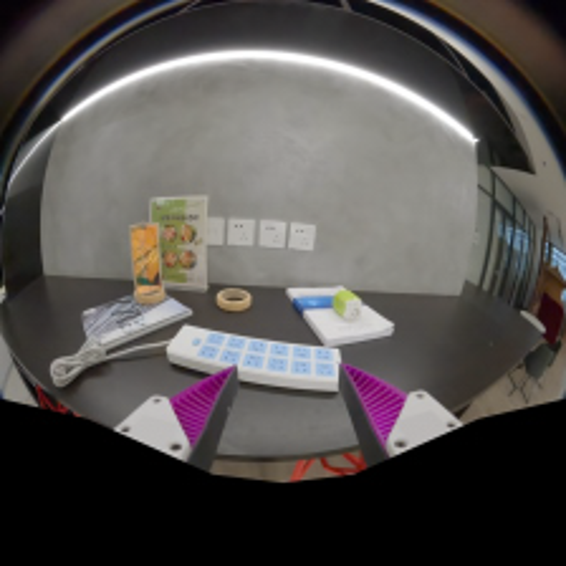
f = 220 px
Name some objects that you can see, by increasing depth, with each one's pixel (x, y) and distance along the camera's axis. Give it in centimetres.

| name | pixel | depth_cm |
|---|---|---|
| white power strip | [193, 347] | 37.4 |
| white book | [114, 324] | 42.3 |
| orange sign stand | [145, 238] | 50.4 |
| white book | [327, 324] | 53.4 |
| green menu sign | [183, 221] | 62.6 |
| tape roll | [231, 299] | 66.5 |
| white wall socket | [216, 226] | 69.0 |
| white wall socket | [241, 231] | 70.5 |
| white wall socket | [271, 231] | 71.7 |
| white wall socket | [301, 236] | 73.5 |

